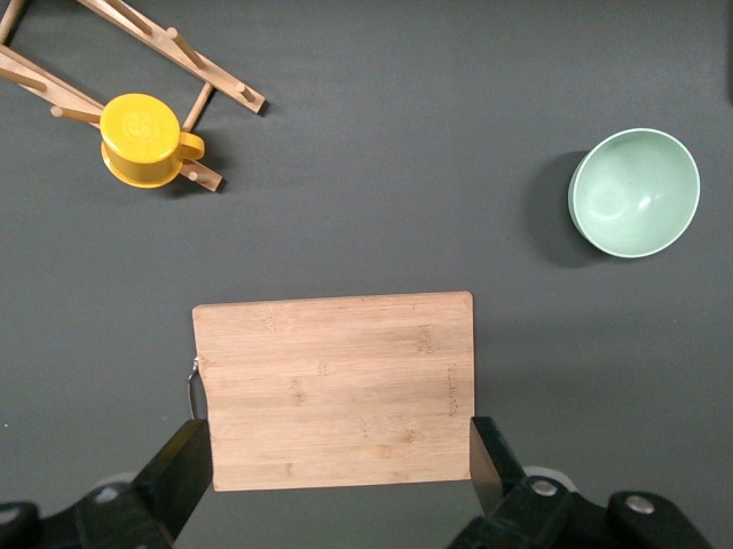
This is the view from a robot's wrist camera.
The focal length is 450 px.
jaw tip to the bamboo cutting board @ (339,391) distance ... 38 centimetres.
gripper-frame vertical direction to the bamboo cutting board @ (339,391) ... Down.
